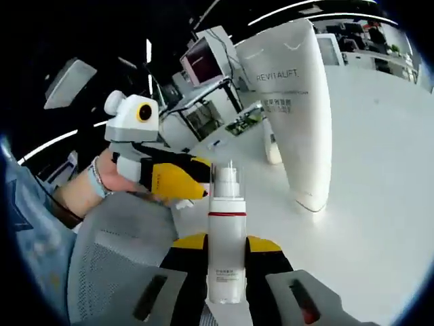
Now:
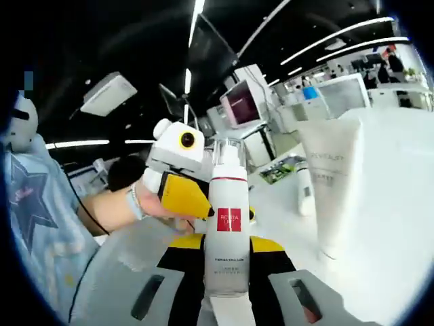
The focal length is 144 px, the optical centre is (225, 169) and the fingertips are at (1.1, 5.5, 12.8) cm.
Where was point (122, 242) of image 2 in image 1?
[96, 225]
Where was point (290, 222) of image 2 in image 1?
[260, 173]
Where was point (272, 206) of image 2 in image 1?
[240, 158]
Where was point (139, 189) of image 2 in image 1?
[100, 165]
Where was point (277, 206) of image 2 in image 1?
[244, 157]
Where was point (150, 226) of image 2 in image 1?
[120, 203]
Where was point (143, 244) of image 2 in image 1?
[117, 223]
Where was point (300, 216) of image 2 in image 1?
[269, 166]
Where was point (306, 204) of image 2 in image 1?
[274, 151]
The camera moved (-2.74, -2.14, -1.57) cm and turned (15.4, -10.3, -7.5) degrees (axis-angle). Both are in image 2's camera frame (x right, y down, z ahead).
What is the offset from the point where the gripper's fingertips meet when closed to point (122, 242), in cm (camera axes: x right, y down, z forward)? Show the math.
Same point in image 1: (96, 225)
Lens distortion: too large to triangulate
Depth by eye: about 18.5 cm
Right of the camera: about -18.8 cm
Down from the camera: about 13.3 cm
From the fingertips = (right, down, depth) - fingertips = (-18.8, 13.3, 18.5) - (1.1, 5.5, 12.8) = (-19.9, 7.8, 5.7) cm
Is that point where the fingertips would close? no
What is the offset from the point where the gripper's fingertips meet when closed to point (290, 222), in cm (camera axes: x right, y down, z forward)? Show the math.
Same point in image 1: (260, 173)
Lens distortion: too large to triangulate
Depth by eye: about 24.2 cm
Right of the camera: about 12.4 cm
Down from the camera: about 10.1 cm
From the fingertips = (right, down, depth) - fingertips = (12.4, 10.1, 24.2) - (1.1, 5.5, 12.8) = (11.3, 4.6, 11.4) cm
Is that point where the fingertips would close? no
